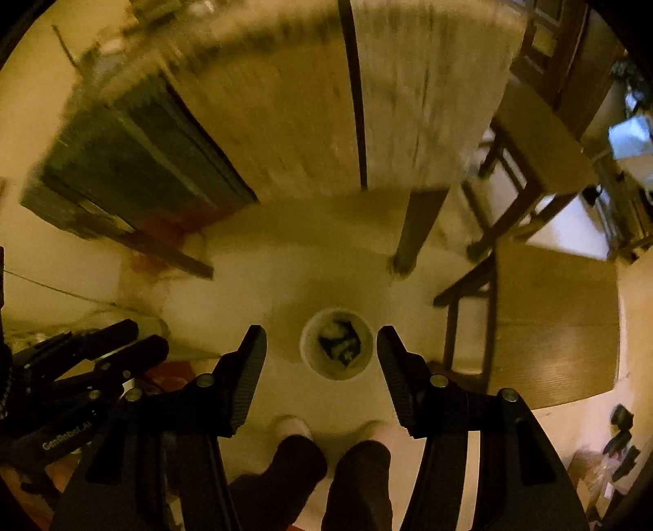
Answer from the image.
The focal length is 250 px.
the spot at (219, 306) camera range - 80.1 centimetres
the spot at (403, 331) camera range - 67.6 centimetres
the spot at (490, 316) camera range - 27.2 centimetres
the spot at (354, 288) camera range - 73.5 centimetres
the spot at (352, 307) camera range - 72.1 centimetres
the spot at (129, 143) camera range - 16.0 centimetres
